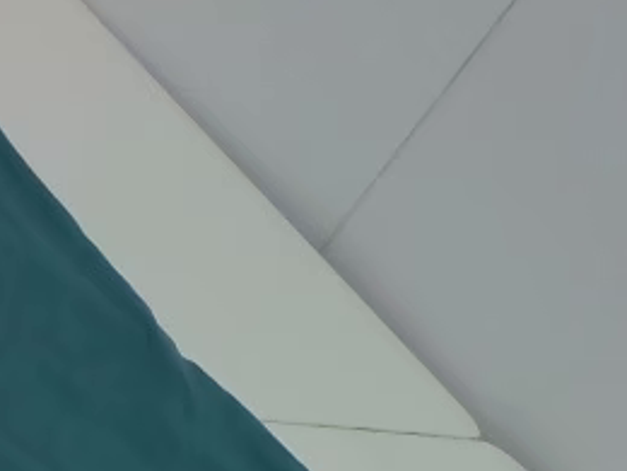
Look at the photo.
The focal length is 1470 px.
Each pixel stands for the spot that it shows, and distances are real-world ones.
Let me check the distance from pixel (459, 269) to pixel (579, 88).
Answer:
0.140 metres
Estimate how far from the lens pixel (459, 269) is.
Answer:
0.994 metres
From this vantage point, how far off is pixel (51, 18)?
Answer:
1.096 metres
